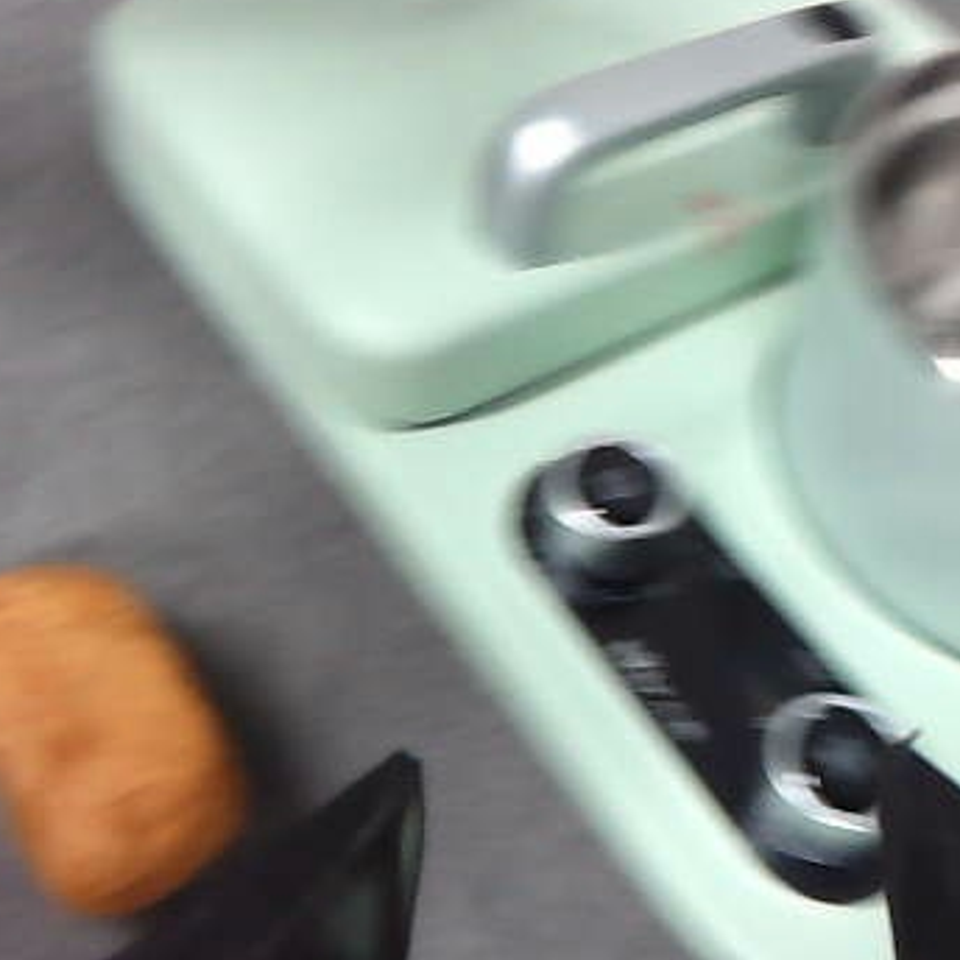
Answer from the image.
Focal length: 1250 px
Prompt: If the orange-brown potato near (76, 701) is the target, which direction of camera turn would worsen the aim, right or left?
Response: right

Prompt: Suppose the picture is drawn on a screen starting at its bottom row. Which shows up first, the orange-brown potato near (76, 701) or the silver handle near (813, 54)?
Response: the orange-brown potato

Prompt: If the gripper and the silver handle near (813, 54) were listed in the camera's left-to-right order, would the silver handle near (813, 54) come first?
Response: no

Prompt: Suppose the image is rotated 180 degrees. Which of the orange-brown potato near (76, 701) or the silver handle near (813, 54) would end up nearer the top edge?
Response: the orange-brown potato

